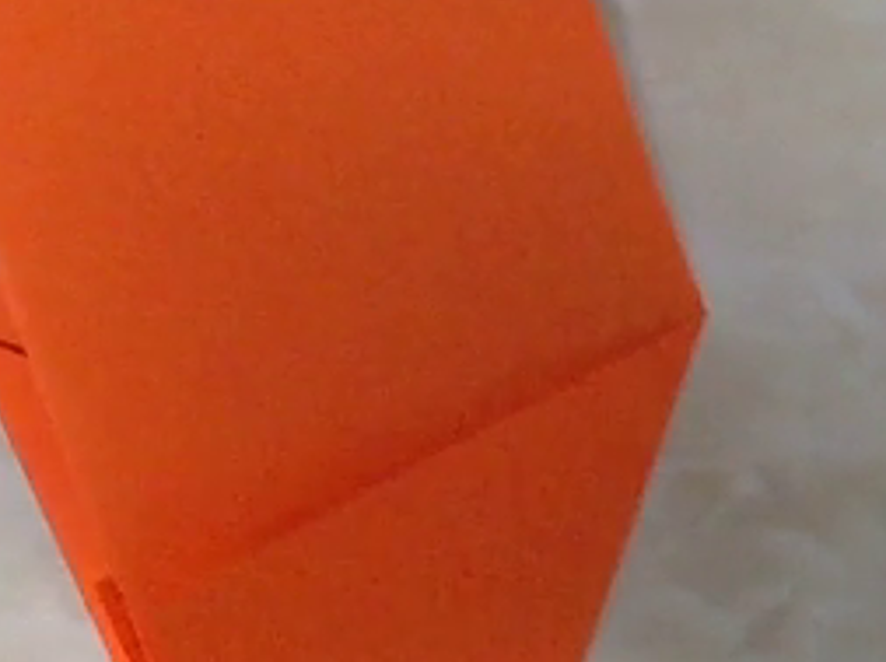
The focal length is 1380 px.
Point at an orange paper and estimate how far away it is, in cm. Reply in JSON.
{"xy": [334, 327], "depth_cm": 18.5}
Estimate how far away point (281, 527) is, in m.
0.177
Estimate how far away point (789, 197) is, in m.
0.219
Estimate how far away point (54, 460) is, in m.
0.200
